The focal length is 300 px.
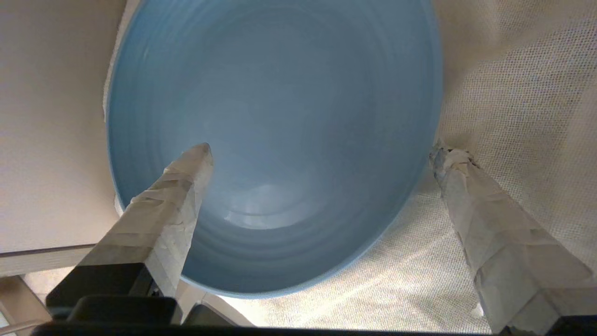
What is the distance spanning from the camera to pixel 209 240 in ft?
0.546

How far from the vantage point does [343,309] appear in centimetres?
14.1

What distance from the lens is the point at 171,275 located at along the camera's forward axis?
3.45 inches

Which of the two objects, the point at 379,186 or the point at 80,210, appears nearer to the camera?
the point at 379,186

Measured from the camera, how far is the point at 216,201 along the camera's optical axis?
0.553 feet

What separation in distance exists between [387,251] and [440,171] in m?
0.040

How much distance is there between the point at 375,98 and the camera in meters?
0.132

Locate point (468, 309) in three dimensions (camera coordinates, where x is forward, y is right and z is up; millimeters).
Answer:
(119, 67, -56)

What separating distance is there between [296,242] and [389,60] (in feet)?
0.306

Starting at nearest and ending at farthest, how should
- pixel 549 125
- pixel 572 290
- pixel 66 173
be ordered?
1. pixel 572 290
2. pixel 549 125
3. pixel 66 173

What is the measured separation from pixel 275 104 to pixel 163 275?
10.0 centimetres

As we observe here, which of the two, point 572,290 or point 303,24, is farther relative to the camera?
point 303,24

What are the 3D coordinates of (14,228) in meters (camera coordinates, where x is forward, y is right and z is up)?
(0.196, -0.190, -0.040)

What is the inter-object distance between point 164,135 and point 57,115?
0.081m

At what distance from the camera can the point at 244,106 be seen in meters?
0.164

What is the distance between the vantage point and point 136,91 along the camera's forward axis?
0.190 m

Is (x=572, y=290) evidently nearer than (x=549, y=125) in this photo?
Yes

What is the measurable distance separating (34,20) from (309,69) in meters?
0.171

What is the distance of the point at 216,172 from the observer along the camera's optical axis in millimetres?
170

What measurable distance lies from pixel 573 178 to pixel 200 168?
12.6 cm

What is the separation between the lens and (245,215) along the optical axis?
160 mm

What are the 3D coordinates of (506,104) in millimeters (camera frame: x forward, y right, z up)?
(105, 73, 23)

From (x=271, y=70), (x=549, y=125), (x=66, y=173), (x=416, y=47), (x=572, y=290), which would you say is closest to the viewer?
(x=572, y=290)
